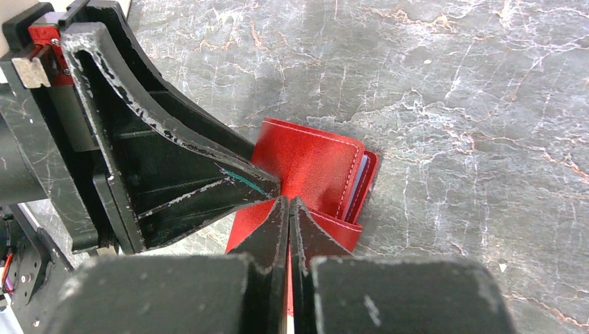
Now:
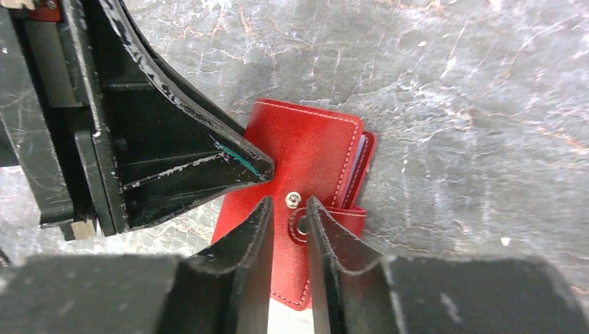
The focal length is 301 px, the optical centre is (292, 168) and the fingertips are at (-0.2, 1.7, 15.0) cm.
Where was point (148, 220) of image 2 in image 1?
[163, 240]
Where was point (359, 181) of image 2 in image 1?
[361, 200]
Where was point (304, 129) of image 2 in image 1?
[308, 150]
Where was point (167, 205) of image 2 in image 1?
[180, 225]
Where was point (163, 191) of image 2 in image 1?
[176, 213]
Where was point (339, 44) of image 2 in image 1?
[345, 60]
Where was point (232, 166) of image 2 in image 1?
[238, 188]
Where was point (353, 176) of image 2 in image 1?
[354, 195]
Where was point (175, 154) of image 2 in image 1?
[184, 181]
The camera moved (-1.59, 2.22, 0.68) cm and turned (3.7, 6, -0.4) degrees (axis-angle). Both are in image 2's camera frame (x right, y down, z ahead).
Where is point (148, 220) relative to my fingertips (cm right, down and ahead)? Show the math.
In image 1: (163, 240)
Lens distortion: small
Without the rotation = (163, 240) rotated by (-3.7, -6, 0.4) degrees = (120, 264)
Parallax in y = 264 − 220 = 44 px
Pixels from centre = 264 − 168 = 96 px
Depth = (focal length × move down − pixels from centre × move ahead) / parallax = (301 × 2.22 − 96 × 0.68) / 44 = (668.22 − 65.28) / 44 = 602.94 / 44 = 13.7 cm
Right of the camera = (x − centre x) × depth / focal length = (148 − 292) × 13.7 / 301 = -6.6 cm
Down from the camera = (y − centre y) × depth / focal length = (220 − 168) × 13.7 / 301 = 2.4 cm
Offset = (right, down, depth) − fingertips = (-6.6, 2.4, 13.7) − (-0.2, 1.7, 15.0) = (-6.4, 0.7, -1.3) cm
If I closed now, would that point be between the fingertips? no
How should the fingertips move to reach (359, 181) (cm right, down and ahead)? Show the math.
In image 1: (361, 200)
Lens distortion: small
Without the rotation = (361, 200) rotated by (-3.7, -6, 0.4) degrees = (329, 219)
Parallax in y = 219 − 181 = 38 px
Pixels from centre = 219 − 168 = 51 px
Depth = (focal length × move down − pixels from centre × move ahead) / parallax = (301 × 2.22 − 51 × 0.68) / 38 = (668.22 − 34.68) / 38 = 633.54 / 38 = 16.7 cm
Right of the camera = (x − centre x) × depth / focal length = (359 − 292) × 16.7 / 301 = 3.7 cm
Down from the camera = (y − centre y) × depth / focal length = (181 − 168) × 16.7 / 301 = 0.7 cm
Offset = (right, down, depth) − fingertips = (3.7, 0.7, 16.7) − (-0.2, 1.7, 15.0) = (3.9, -1.0, 1.7) cm
If I closed now, would that point be between the fingertips? no
